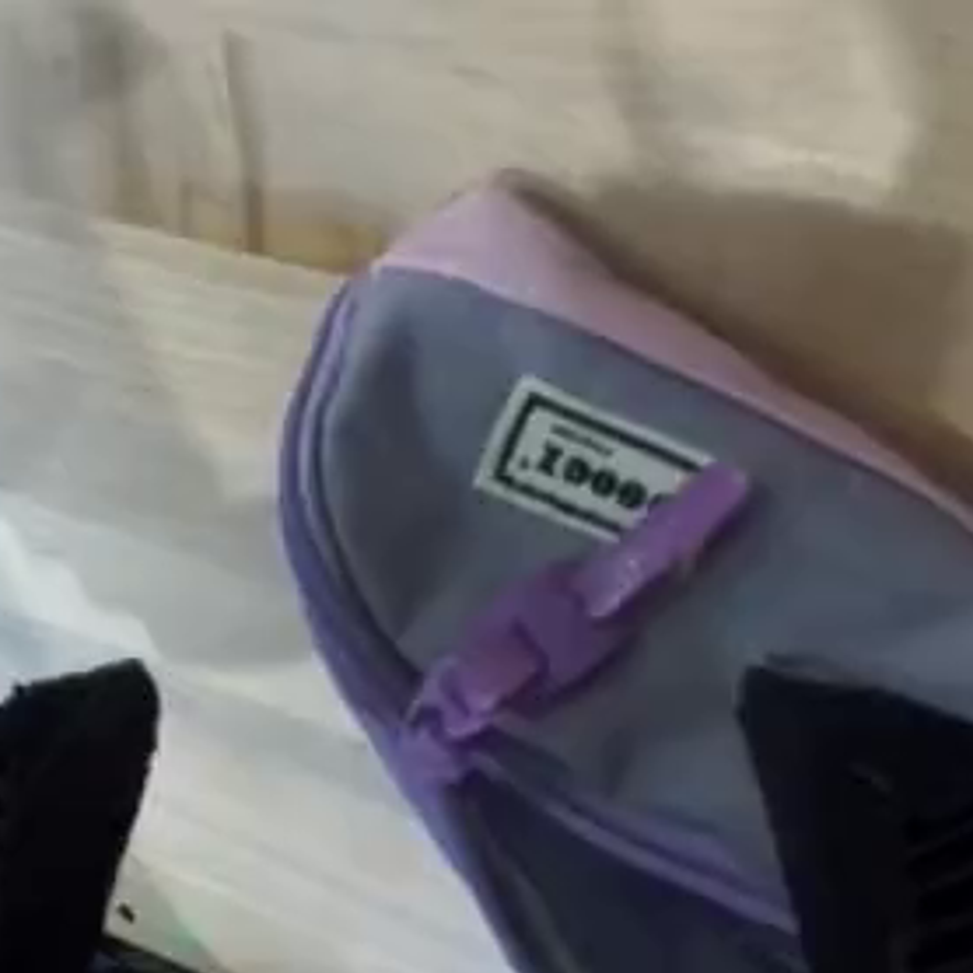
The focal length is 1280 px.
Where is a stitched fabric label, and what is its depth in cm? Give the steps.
Pixel: (575, 467)
Edge pixels: (494, 428), (654, 500)
Size in the image = √((654 - 494)² + (500 - 428)²) = 175 px
True size ≈ 2.9 cm
Depth = focal length × true size / size in the image = 1280 × 2.9 / 175 = 21.2 cm
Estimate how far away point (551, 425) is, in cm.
21.2
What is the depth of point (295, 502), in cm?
21.8
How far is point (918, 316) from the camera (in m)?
0.229
